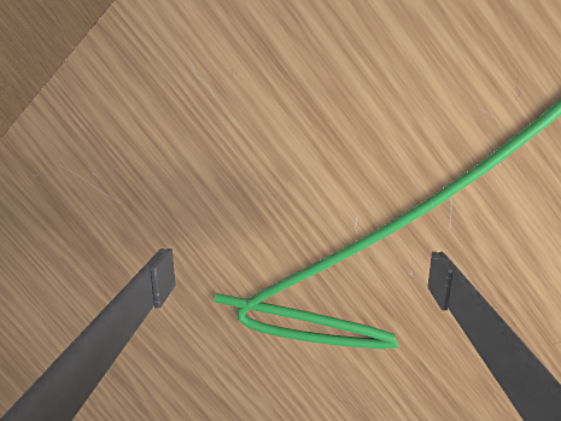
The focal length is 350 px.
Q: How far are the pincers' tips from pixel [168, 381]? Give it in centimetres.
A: 23.0
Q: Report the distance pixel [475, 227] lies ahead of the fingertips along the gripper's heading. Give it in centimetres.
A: 7.4
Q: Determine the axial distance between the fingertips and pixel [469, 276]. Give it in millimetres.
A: 73
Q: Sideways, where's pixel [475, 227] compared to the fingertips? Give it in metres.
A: right 0.106
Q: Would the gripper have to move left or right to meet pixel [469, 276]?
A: right
